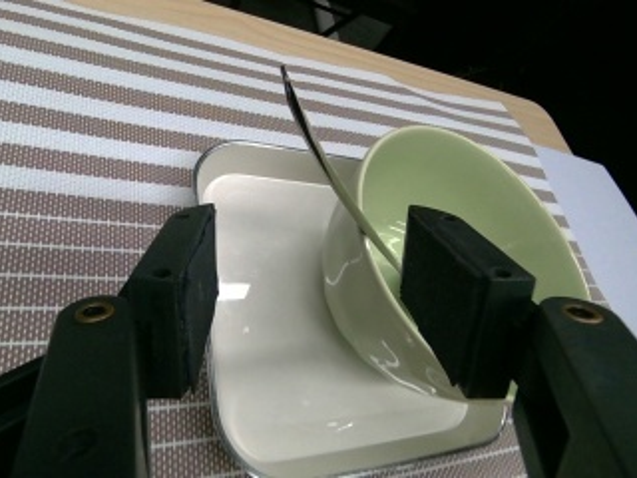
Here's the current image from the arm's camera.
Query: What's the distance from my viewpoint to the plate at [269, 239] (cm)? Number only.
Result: 21.1
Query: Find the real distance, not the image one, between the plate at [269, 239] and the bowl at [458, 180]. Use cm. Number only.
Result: 9.9
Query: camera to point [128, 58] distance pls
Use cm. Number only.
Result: 22.2
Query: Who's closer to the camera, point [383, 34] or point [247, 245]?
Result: point [247, 245]
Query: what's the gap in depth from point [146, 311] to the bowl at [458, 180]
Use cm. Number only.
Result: 15.3
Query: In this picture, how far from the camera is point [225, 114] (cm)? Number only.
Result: 23.7
